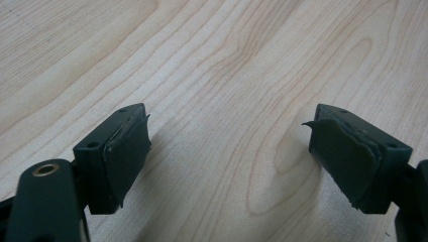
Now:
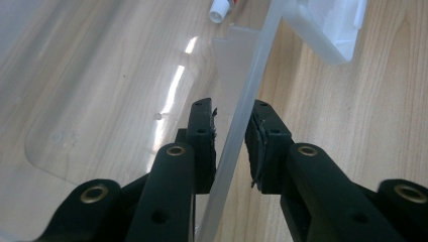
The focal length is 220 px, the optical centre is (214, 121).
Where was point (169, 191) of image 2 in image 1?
on the gripper
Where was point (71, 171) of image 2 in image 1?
out of view
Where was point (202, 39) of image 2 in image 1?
out of view
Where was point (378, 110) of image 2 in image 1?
out of view
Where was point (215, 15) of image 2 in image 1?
out of view
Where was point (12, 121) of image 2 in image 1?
out of view
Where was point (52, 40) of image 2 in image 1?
out of view
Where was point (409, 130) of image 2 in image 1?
out of view
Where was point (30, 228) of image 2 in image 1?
out of view
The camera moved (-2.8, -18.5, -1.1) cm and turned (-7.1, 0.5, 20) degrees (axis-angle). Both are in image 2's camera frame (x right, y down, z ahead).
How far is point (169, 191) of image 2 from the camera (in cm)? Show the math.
In image 1: it moves with the camera, so can't triangulate
Estimated depth ≈ 5.9 cm
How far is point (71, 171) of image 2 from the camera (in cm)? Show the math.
In image 1: out of view, so can't triangulate
Estimated depth ≈ 17.4 cm
